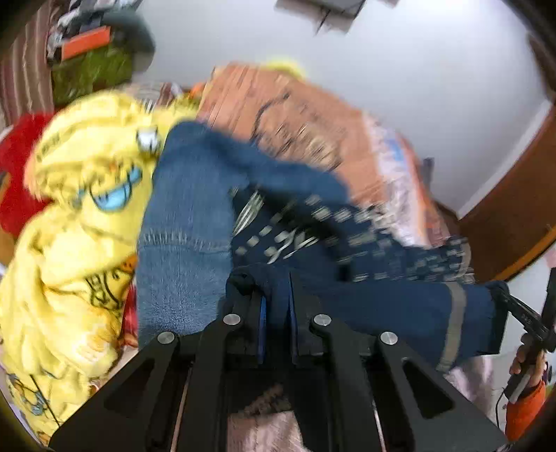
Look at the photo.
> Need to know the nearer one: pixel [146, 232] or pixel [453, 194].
pixel [146, 232]
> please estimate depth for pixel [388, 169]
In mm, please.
434
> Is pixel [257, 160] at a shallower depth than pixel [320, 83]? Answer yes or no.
yes
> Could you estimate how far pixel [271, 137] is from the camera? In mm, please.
384
